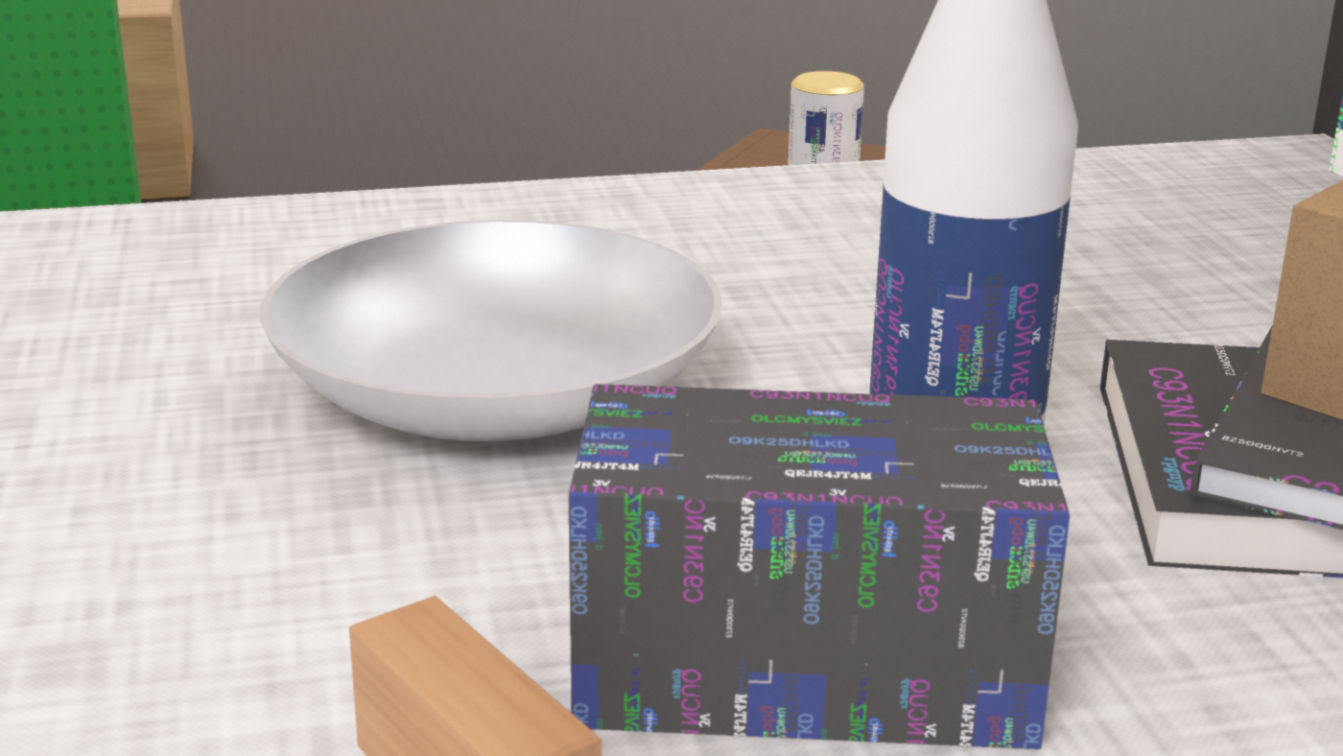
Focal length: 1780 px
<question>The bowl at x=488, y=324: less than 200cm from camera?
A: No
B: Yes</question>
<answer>B</answer>
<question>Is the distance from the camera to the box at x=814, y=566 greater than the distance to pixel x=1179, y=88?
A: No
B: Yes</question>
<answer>A</answer>
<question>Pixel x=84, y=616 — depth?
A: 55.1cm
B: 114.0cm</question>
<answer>A</answer>
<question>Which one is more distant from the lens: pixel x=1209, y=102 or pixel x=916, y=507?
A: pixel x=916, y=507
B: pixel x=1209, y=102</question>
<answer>B</answer>
